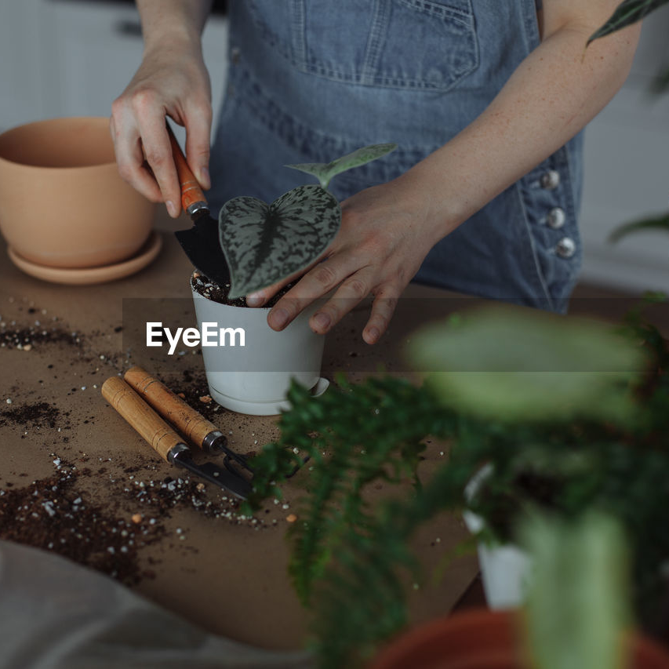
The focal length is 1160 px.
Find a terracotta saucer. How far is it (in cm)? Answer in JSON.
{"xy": [92, 272], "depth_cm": 105.7}
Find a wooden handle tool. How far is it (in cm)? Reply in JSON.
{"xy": [176, 410], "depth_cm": 86.3}
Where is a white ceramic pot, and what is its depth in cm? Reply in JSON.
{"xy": [518, 564], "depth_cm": 62.1}
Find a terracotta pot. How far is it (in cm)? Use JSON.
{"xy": [65, 195], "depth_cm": 101.2}
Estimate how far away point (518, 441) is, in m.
0.584
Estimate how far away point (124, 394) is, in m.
0.875
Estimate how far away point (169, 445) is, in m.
0.828
